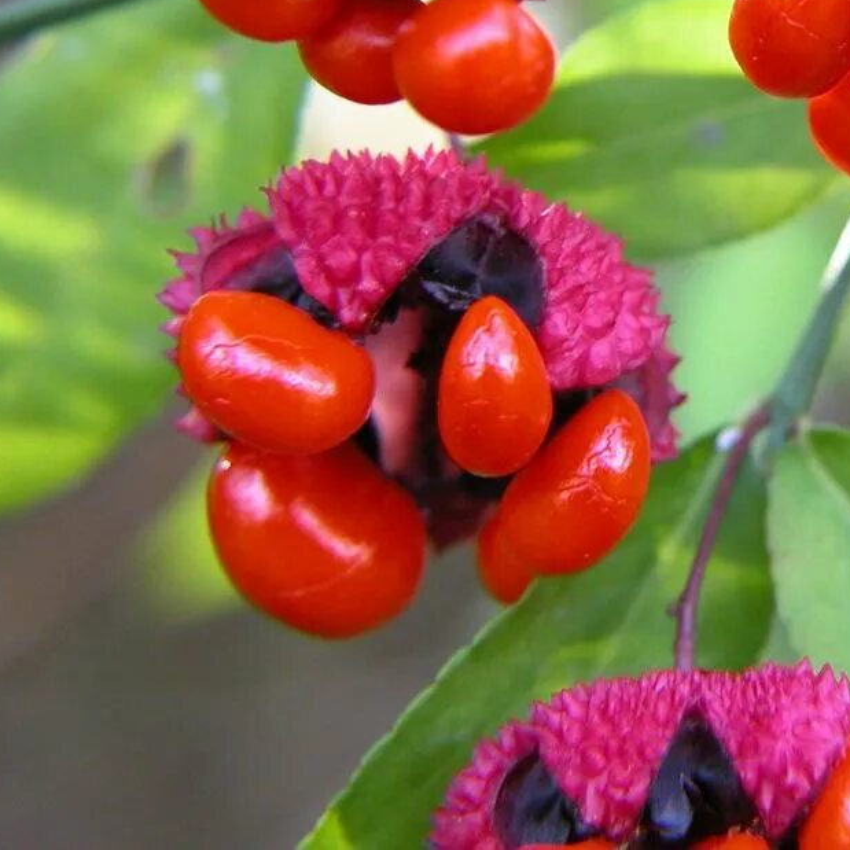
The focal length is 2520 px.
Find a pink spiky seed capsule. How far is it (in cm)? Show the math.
Pixel: (415, 323)
Opposite edges: (180, 256), (677, 396)
Size in pixels = √((677 − 180)² + (396 − 256)²) = 516 px
Real size ≈ 1.8 cm
Depth = focal length × real size ÷ size in pixels = 2520 × 1.8 ÷ 516 = 8.8 cm
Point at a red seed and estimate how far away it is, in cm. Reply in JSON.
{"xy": [273, 372], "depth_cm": 8.0}
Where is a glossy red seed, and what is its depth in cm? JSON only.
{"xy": [316, 537], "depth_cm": 8.6}
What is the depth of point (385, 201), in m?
0.086
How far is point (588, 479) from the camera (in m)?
0.084
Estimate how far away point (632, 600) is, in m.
0.096
